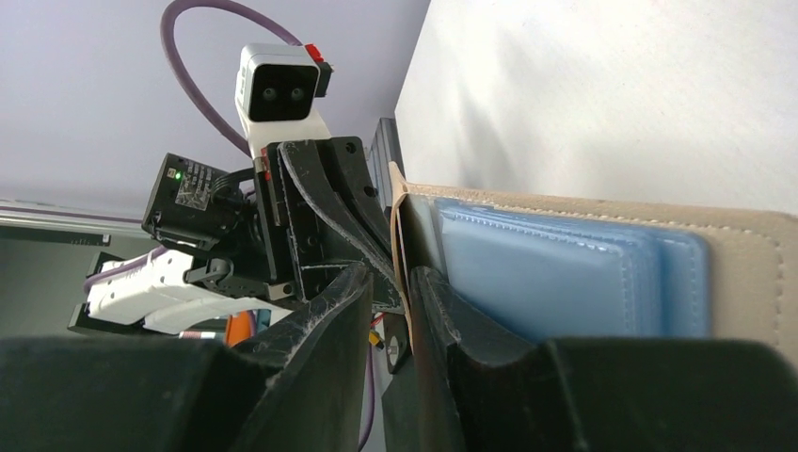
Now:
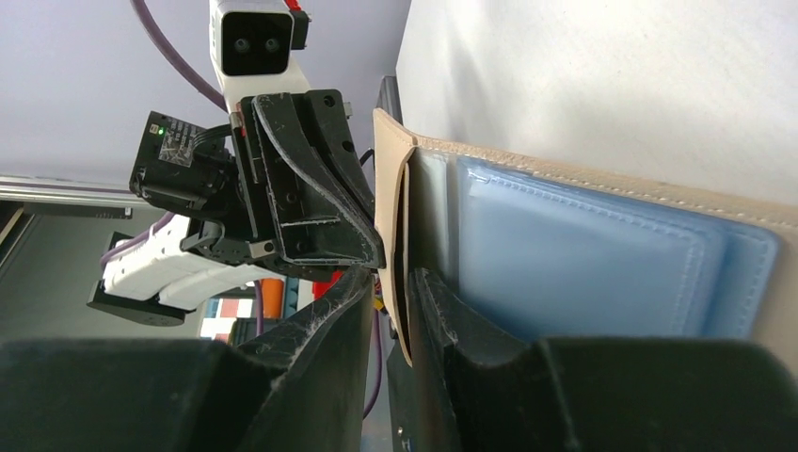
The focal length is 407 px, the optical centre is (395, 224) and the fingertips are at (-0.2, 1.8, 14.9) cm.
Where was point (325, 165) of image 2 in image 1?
[348, 210]
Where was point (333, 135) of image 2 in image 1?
[355, 180]
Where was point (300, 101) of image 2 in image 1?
[323, 147]
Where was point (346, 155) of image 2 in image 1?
[368, 201]
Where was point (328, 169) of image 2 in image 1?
[352, 214]
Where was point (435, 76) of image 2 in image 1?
[441, 125]
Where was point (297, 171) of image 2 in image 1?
[322, 216]
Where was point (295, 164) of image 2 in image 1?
[320, 209]
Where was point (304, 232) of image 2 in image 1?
[323, 274]
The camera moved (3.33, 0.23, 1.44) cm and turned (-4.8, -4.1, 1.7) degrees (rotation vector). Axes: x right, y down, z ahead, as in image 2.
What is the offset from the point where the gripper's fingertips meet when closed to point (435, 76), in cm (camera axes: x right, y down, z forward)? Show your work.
Match in image 1: (441, 125)
Lens distortion: small
With the camera's turn undone = (441, 125) rotated by (4.8, 4.1, -1.7) degrees = (469, 85)
Disparity in x = 469 - 435 = 34 px
Pixels from centre = 469 - 395 = 74 px
Depth = (focal length × move right - pixels from centre × move ahead) / disparity = (407 × 3.33 - 74 × 1.44) / 34 = (1355.31 - 106.56) / 34 = 1248.75 / 34 = 36.7 cm
Right of the camera = (x - centre x) × depth / focal length = (435 - 395) × 36.7 / 407 = 3.6 cm
Down from the camera = (y - centre y) × depth / focal length = (76 - 224) × 36.7 / 407 = -13.3 cm
From the fingertips = (right, down, depth) - fingertips = (3.6, -13.3, 36.7) - (-0.2, 1.8, 14.9) = (3.8, -15.1, 21.8) cm
If I closed now, would that point be between the fingertips? no
